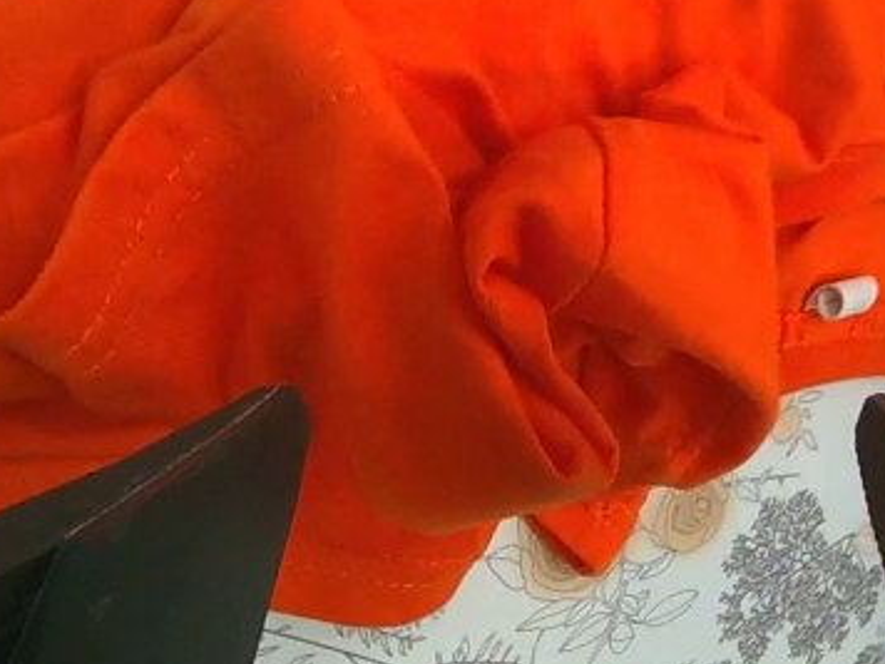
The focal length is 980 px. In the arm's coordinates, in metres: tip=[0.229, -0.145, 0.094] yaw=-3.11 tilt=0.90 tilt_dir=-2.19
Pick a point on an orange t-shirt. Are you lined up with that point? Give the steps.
Orange t-shirt: at (660, 11)
Spot straight below the gripper: (483, 371)
Error right in the picture ≈ 0.071 m
Error up in the picture ≈ 0.066 m
Picture right, in the arm's axes = (cos(yaw), sin(yaw)) = (cos(-3.11), sin(-3.11)) = (-1.000, -0.032)
Picture up, in the arm's axes = (-sin(yaw), cos(yaw)) = (0.032, -1.000)
Move = error right · picture right + error up · picture up = 0.071 · (-1.000, -0.032) + 0.066 · (0.032, -1.000) = (-0.069, -0.068) m
Goal = tip + move = (0.229, -0.145) + (-0.069, -0.068) = (0.160, -0.213) m
Distance to move = √((-0.069)² + (-0.068)²) = 0.097 m
Lined up (within 0.02 m)? 0.097 ≥ 0.02, so no
